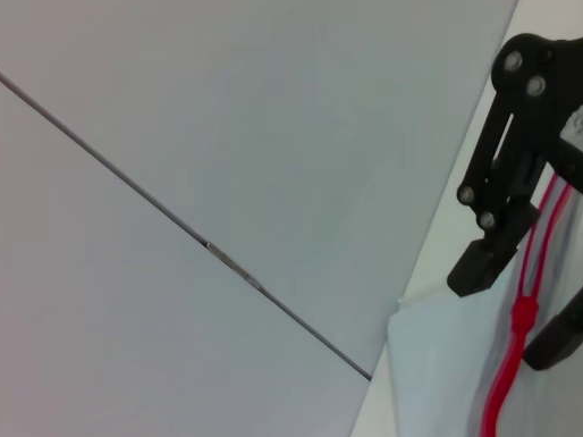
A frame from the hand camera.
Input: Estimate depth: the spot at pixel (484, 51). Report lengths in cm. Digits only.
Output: 59.4
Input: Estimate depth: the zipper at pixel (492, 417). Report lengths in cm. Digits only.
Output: 40.2
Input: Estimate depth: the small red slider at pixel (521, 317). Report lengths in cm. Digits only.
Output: 42.3
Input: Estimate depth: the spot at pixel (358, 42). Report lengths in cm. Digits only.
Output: 49.4
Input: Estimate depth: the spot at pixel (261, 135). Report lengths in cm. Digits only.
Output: 43.4
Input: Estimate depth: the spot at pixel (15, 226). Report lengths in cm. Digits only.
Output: 33.5
